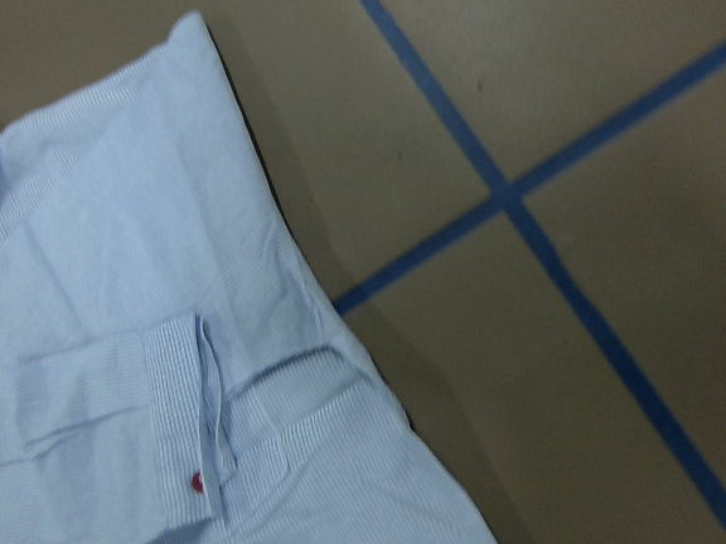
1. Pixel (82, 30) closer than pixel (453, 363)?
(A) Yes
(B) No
(B)
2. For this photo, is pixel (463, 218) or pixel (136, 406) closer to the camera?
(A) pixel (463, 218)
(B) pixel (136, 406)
(A)
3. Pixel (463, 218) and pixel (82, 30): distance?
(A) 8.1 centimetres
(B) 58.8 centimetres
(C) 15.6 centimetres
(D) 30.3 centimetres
(D)
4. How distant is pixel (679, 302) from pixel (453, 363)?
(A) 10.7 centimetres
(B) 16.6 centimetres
(A)
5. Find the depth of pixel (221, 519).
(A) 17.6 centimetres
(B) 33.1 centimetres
(B)
